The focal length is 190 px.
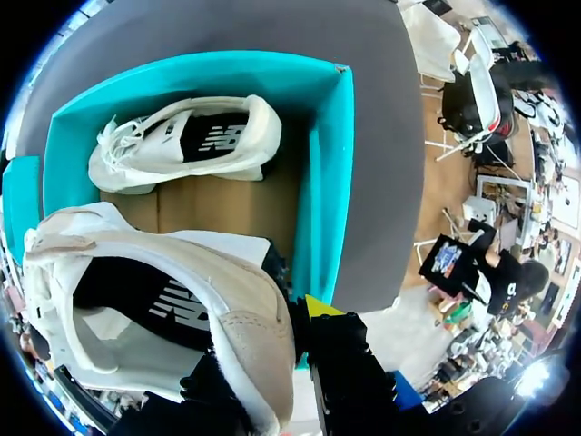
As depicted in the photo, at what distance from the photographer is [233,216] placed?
0.839 ft

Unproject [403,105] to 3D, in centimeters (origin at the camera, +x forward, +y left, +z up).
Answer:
(25.6, -20.9, 21.3)

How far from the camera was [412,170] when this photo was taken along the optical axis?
11.17 inches

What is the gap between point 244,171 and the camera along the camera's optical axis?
21.8 centimetres

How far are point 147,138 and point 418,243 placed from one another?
1.554 m

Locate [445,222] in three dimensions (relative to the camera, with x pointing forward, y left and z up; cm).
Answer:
(123.2, -132.8, 0.4)

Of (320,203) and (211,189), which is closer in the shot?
(320,203)

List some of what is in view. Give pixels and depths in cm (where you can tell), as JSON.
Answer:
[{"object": "box", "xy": [329, 173], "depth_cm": 15.3}, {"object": "held shoe", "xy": [173, 301]}]

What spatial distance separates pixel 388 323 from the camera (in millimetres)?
1363

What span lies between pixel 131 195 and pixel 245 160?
0.222 meters

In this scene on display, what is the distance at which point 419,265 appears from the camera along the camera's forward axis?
4.169 ft

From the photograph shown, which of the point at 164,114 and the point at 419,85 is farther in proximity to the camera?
the point at 419,85

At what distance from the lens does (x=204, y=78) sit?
0.129 metres

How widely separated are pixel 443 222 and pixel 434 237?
165mm

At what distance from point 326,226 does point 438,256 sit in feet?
4.003

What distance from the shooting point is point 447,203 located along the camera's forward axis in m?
1.196

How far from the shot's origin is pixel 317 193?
7.09 inches

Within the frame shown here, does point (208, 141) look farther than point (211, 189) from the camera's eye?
No
